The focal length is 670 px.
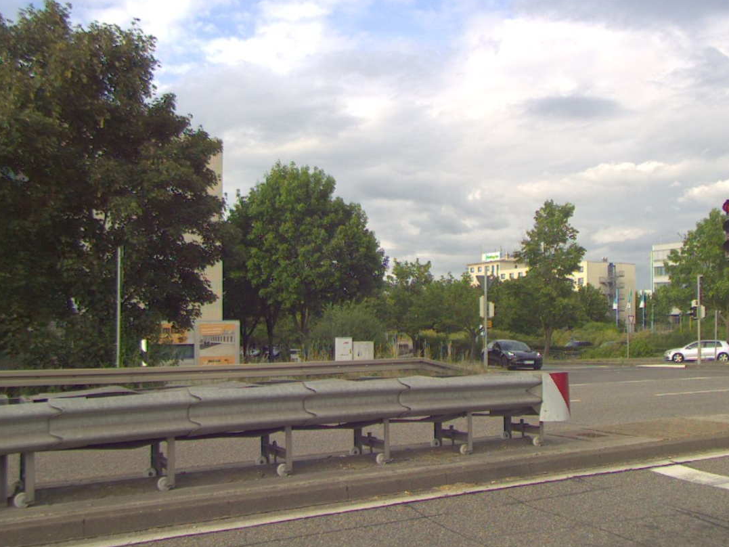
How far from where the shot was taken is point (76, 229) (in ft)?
54.3

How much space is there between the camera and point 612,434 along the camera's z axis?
7.65 m

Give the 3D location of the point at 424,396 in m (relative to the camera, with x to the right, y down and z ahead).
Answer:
(0.57, 1.12, 6.28)

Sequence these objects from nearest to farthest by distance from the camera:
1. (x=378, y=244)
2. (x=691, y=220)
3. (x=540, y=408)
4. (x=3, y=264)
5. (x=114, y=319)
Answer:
(x=540, y=408) → (x=114, y=319) → (x=3, y=264) → (x=378, y=244) → (x=691, y=220)

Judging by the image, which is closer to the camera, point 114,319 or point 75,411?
point 75,411

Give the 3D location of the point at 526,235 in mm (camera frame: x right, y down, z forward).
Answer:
(14405, -3202, 59519)

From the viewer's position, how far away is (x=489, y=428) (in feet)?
30.2

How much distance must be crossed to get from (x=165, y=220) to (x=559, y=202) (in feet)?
149

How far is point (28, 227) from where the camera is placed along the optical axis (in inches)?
735

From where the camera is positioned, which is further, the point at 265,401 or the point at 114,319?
the point at 114,319

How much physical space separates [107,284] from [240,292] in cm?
3336

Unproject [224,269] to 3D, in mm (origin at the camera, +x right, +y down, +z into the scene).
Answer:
(-8928, -223, 42382)

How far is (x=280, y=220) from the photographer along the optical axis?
41786 mm

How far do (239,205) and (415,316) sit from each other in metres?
31.9

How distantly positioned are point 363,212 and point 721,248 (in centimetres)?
3585

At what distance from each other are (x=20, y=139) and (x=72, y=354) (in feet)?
16.0

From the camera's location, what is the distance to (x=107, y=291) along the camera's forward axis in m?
16.4

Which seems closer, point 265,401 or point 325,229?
point 265,401

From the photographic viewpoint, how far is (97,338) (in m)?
16.0

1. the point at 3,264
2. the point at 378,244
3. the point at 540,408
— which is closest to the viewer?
the point at 540,408

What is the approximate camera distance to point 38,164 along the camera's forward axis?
15.6 meters

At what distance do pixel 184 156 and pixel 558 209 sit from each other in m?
45.1

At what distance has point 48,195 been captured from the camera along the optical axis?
50.3 ft
